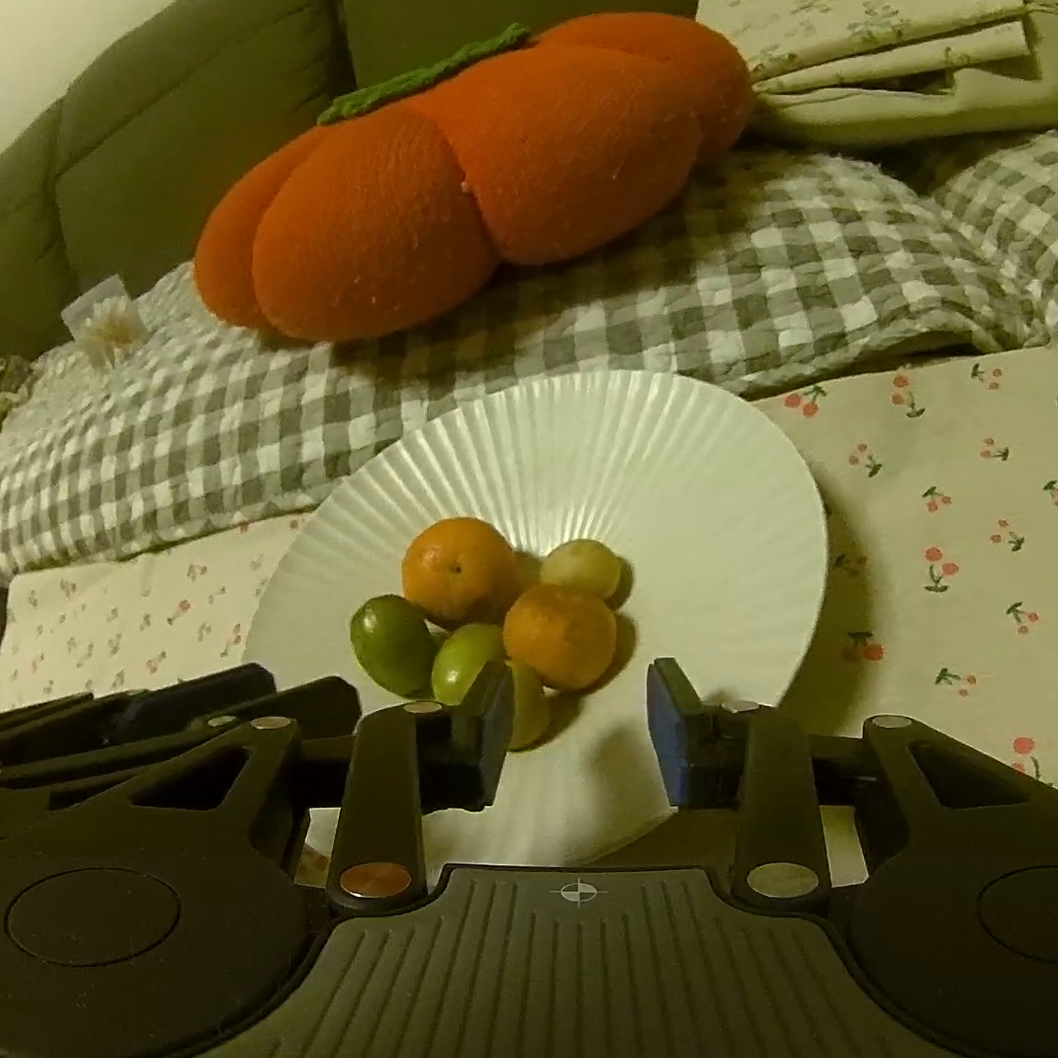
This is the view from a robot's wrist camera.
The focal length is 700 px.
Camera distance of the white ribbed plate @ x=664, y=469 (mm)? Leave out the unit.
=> 260
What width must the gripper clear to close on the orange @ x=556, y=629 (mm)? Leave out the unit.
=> 36
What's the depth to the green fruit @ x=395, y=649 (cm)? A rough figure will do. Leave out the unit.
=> 23
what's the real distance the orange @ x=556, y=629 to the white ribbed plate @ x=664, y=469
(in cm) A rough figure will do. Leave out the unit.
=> 8
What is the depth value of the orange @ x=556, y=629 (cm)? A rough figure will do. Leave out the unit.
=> 21
